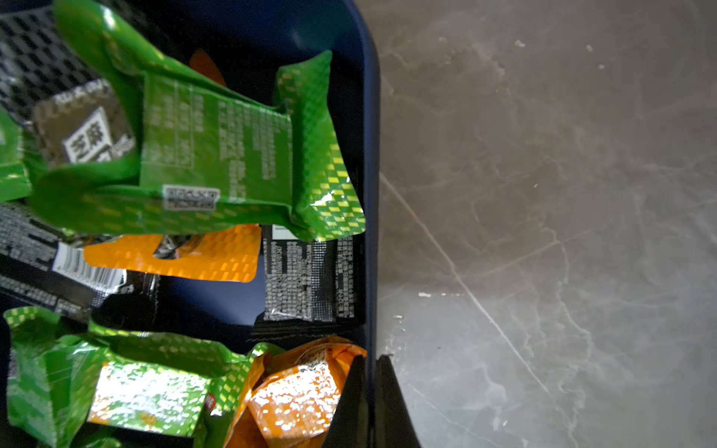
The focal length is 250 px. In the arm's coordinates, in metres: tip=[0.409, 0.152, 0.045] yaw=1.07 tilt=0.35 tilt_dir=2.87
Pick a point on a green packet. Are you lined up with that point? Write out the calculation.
Green packet: pixel (237, 161)
Spot straight below the gripper: (366, 346)
Offset right in the picture ≈ -0.044 m
Offset up in the picture ≈ 0.072 m
Picture right, in the arm's axes = (cos(yaw), sin(yaw)) = (cos(1.07), sin(1.07)) = (0.480, 0.877)
Picture up, in the arm's axes = (-sin(yaw), cos(yaw)) = (-0.877, 0.480)
Move = offset right × picture right + offset up × picture up = -0.044 × (0.480, 0.877) + 0.072 × (-0.877, 0.480) = (-0.084, -0.004) m
Goal = tip + move = (0.409, 0.152) + (-0.084, -0.004) = (0.325, 0.148) m
Distance to move = √((-0.084)² + (-0.004)²) = 0.084 m
Lined up (within 0.02 m)? 0.084 ≥ 0.02, so no
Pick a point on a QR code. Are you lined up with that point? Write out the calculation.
QR code: pixel (182, 198)
Spot straight below the gripper: (366, 346)
Offset right in the picture ≈ -0.057 m
Offset up in the picture ≈ 0.060 m
Picture right, in the arm's axes = (cos(yaw), sin(yaw)) = (cos(1.07), sin(1.07)) = (0.480, 0.877)
Picture up, in the arm's axes = (-sin(yaw), cos(yaw)) = (-0.877, 0.480)
Move = offset right × picture right + offset up × picture up = -0.057 × (0.480, 0.877) + 0.060 × (-0.877, 0.480) = (-0.080, -0.021) m
Goal = tip + move = (0.409, 0.152) + (-0.080, -0.021) = (0.329, 0.131) m
Distance to move = √((-0.080)² + (-0.021)²) = 0.083 m
Lined up (within 0.02 m)? 0.083 ≥ 0.02, so no
